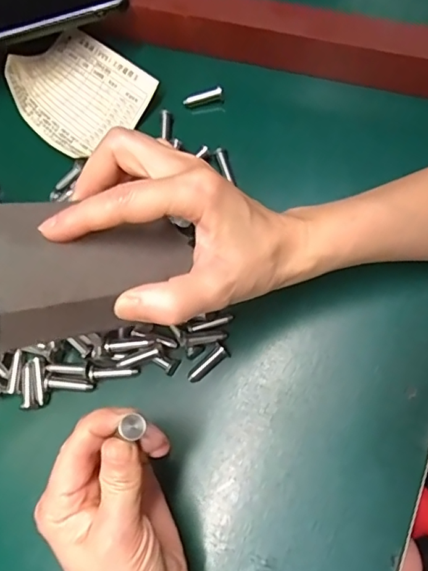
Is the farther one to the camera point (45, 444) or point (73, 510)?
point (45, 444)

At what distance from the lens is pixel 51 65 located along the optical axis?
0.414 meters

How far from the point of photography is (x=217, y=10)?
14.17 inches

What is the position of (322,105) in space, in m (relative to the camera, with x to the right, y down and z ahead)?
(0.087, -0.141, 0.387)

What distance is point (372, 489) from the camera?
28.4 cm

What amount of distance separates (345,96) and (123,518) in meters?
0.323

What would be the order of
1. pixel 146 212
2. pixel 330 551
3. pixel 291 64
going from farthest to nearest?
1. pixel 291 64
2. pixel 330 551
3. pixel 146 212

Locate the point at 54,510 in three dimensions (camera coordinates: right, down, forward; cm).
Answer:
(-7.5, 10.8, 24.1)

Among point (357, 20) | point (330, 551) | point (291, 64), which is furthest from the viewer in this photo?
point (291, 64)

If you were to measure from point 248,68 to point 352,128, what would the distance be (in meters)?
0.094

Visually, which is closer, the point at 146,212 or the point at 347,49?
the point at 146,212

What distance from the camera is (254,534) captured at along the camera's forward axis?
28.6cm

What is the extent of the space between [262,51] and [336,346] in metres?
0.224

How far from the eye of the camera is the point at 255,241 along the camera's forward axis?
9.79 inches

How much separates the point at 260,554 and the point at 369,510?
69 millimetres

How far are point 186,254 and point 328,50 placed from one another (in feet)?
0.629

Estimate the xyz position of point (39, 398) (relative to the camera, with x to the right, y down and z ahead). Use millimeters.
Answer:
(-110, 73, 327)

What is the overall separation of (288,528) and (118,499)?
111 mm

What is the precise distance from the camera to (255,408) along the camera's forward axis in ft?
1.014

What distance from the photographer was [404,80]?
1.121 feet

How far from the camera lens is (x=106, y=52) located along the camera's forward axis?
400 mm

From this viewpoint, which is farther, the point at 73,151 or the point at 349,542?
the point at 73,151

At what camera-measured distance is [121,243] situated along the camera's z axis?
25.1 centimetres
